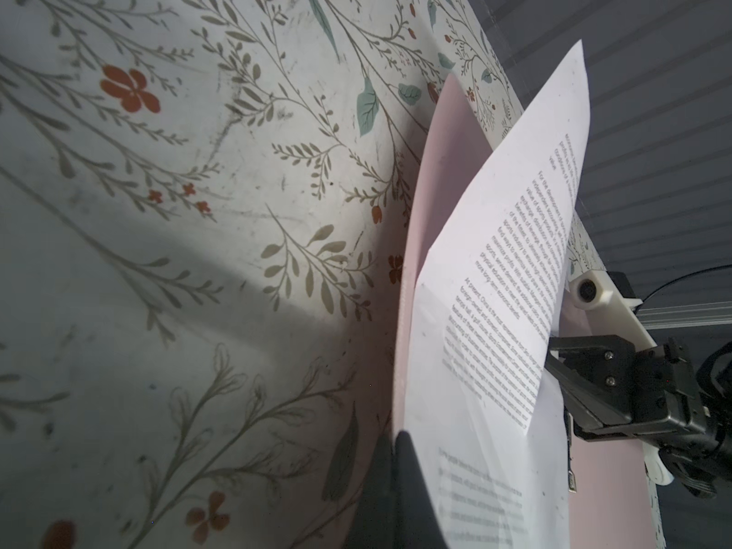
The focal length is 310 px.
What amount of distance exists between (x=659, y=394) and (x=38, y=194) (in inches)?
12.86

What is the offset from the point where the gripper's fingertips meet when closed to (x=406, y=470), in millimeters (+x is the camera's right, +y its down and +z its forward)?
(3, -5, -17)

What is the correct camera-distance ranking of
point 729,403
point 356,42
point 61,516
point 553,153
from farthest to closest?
point 729,403
point 356,42
point 553,153
point 61,516

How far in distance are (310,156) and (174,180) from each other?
5.9cm

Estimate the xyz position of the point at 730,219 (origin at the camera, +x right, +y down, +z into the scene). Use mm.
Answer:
(642, -91, 484)

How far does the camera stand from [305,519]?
0.385 feet

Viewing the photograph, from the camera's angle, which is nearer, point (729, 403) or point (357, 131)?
point (357, 131)

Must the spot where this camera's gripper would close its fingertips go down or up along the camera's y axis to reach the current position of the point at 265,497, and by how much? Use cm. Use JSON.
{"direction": "down", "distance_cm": 2.1}

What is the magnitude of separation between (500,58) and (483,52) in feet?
0.325

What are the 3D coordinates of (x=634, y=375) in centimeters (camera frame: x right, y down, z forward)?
(21.4, 7.5, 22.6)

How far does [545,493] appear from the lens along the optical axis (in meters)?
0.202

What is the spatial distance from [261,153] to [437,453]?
0.451 ft

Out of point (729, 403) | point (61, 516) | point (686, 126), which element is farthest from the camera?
point (686, 126)

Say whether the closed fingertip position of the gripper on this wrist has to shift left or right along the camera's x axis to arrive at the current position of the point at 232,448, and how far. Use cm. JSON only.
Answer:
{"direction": "left", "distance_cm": 5.1}

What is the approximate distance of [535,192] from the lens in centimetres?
16.5

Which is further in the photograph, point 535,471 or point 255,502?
point 535,471

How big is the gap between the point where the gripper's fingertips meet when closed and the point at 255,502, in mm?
51

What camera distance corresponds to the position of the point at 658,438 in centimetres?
21.7

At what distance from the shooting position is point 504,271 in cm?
16.4

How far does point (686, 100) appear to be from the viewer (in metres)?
0.372

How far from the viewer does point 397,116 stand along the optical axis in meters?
0.201

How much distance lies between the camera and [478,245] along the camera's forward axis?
152mm

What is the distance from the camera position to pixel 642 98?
387mm

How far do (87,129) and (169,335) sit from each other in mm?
60

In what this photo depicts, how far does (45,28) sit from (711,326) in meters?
1.115

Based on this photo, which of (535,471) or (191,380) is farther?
(535,471)

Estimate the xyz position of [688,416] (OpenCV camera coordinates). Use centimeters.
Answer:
(21.8, 8.9, 18.9)
